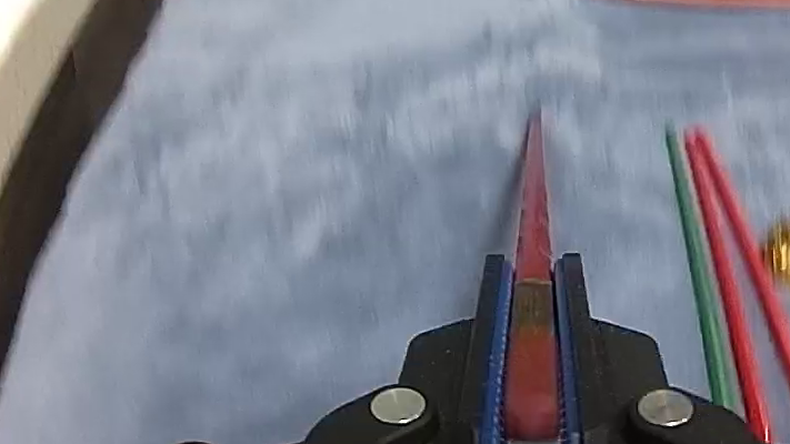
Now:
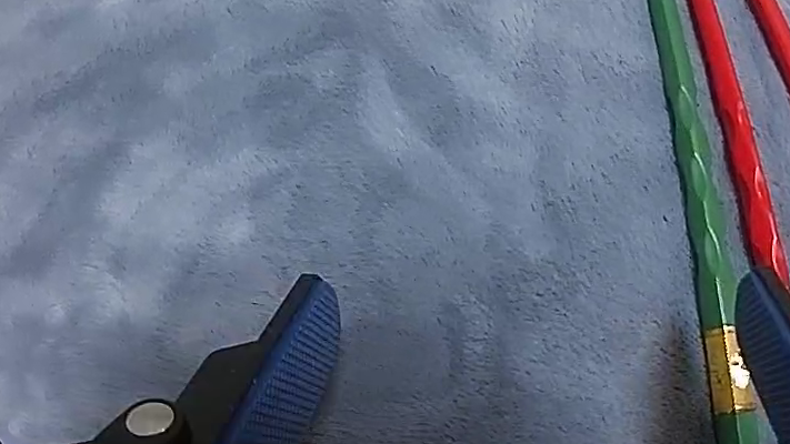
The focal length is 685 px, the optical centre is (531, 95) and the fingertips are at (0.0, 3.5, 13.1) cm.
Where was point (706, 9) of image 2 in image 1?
[747, 368]
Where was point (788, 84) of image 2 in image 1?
out of view
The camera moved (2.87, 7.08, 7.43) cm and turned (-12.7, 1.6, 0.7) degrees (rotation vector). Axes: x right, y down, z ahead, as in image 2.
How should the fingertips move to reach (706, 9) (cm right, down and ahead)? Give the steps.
In image 1: (747, 368)
Lens distortion: too large to triangulate
Depth ≈ 18.2 cm
Right of the camera ≈ 4.8 cm
Down from the camera ≈ -2.3 cm
Offset = (right, down, depth) - fingertips = (4.8, -2.3, 18.2) - (0.0, 3.5, 13.1) = (4.8, -5.8, 5.1) cm
Would closing now pinch that exact spot? no
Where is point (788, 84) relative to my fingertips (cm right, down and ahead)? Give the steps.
In image 1: out of view, so can't triangulate
Depth ≈ 17.7 cm
Right of the camera ≈ 7.0 cm
Down from the camera ≈ -0.3 cm
Offset = (right, down, depth) - fingertips = (7.0, -0.3, 17.7) - (0.0, 3.5, 13.1) = (7.0, -3.8, 4.6) cm
Would closing now pinch that exact spot? no
